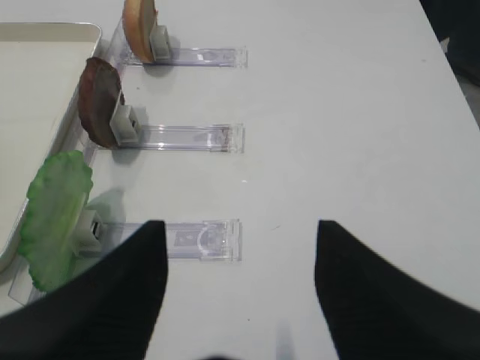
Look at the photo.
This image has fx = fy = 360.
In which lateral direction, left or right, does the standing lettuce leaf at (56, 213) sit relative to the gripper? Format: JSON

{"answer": "left"}

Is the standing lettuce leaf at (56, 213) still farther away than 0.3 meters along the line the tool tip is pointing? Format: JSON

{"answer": false}

